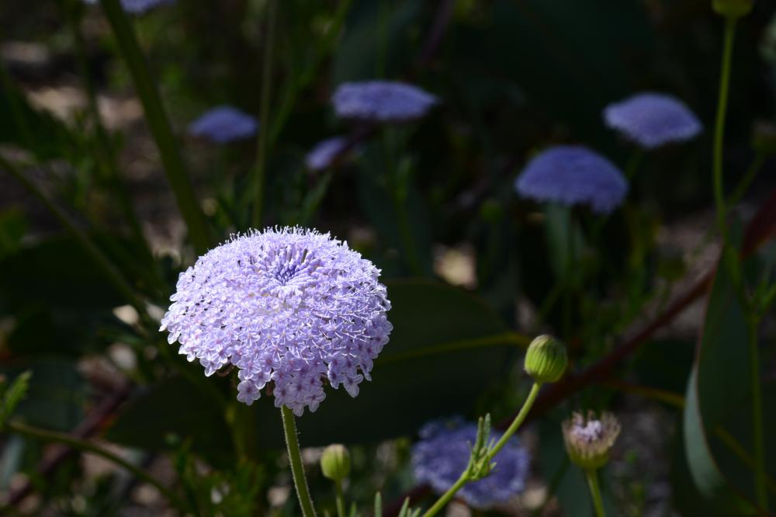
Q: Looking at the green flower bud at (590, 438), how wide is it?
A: 1.2 centimeters.
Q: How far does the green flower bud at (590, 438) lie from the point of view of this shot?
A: 30.7 centimeters.
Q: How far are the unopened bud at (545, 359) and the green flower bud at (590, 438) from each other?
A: 2.7 centimeters.
